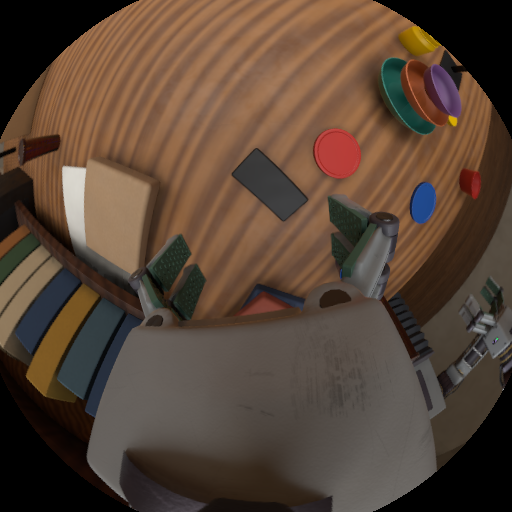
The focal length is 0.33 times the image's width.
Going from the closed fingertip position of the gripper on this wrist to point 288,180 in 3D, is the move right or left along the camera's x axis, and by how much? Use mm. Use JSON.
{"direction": "right", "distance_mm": 48}

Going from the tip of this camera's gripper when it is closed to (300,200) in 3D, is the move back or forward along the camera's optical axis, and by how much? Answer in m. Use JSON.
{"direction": "forward", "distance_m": 0.130}

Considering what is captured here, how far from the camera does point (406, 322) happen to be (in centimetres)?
42.7

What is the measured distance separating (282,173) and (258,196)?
5.3 centimetres

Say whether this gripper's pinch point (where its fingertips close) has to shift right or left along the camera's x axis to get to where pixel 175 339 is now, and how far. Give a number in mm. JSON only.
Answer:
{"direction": "left", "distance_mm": 23}

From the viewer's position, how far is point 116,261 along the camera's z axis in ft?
0.949

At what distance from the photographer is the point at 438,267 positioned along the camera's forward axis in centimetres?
127.5

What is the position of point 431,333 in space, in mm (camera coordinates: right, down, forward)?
(3606, 1592, 1854)

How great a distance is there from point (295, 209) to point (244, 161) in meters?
0.113

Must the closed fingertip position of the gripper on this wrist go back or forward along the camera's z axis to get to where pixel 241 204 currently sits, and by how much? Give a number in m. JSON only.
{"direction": "forward", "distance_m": 0.146}

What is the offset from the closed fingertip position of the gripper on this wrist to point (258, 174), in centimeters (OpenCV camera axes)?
(0.2, -11.5, 11.0)

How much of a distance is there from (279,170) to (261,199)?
0.055 m

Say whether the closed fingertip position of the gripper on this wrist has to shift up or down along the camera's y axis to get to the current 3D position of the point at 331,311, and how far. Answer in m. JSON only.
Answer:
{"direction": "down", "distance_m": 0.022}

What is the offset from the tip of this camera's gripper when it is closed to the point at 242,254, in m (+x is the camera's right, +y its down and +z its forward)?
(-0.028, 0.007, 0.201)

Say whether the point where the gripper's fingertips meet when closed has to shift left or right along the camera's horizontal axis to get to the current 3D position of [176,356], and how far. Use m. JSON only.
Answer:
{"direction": "left", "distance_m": 0.021}

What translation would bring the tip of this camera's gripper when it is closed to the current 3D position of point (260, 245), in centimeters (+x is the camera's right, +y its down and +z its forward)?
(0.6, -1.0, 18.8)

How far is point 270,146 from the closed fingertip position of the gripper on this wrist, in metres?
0.182

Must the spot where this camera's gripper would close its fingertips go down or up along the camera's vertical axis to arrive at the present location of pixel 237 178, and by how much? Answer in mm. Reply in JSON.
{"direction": "up", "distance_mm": 110}

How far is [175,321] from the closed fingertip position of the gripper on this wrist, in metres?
0.091

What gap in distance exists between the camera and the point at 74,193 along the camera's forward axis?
229mm
